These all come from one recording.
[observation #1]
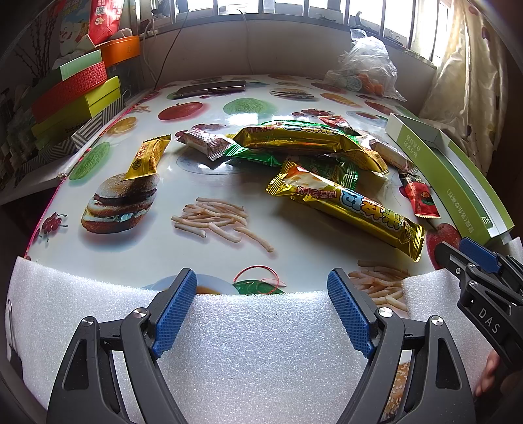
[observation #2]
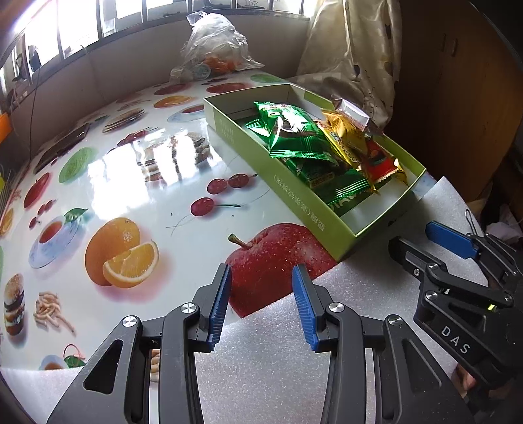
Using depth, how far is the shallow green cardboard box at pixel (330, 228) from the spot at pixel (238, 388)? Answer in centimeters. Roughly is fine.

12 cm

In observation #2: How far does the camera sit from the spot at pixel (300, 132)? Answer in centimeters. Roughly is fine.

15 cm

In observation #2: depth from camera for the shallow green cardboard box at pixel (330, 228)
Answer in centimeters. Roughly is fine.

13 cm

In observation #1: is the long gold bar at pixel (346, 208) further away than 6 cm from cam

yes

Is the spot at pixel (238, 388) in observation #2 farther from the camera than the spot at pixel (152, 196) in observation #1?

no

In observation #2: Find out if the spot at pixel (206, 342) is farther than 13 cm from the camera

no

